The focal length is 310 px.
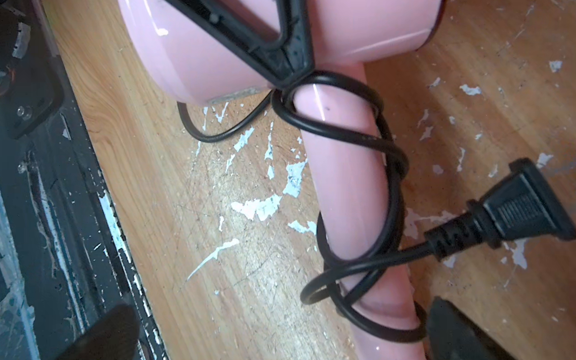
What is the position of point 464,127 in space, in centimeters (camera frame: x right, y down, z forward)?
(10.7, -3.0, 18.5)

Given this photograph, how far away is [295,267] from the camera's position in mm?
213

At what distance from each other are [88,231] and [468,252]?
29.3cm

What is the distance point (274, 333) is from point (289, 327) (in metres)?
0.012

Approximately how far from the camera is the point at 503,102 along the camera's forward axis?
179 mm

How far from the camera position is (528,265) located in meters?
0.174

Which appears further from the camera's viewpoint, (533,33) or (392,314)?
(533,33)

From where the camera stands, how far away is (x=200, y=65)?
0.104 meters

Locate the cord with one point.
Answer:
(389, 162)

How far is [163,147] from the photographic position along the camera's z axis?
251 millimetres

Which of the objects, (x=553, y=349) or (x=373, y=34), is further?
(x=553, y=349)

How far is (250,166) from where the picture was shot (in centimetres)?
22.7

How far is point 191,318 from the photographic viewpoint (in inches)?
9.23

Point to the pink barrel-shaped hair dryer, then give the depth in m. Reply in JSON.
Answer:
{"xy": [357, 199], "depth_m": 0.129}

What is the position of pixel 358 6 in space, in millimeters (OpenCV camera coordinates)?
(23, -54, 97)

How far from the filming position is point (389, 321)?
0.144 m

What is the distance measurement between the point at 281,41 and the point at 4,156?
1.183 ft

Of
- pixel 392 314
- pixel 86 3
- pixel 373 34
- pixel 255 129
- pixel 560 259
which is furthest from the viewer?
pixel 86 3

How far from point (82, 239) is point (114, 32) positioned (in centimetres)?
18.0
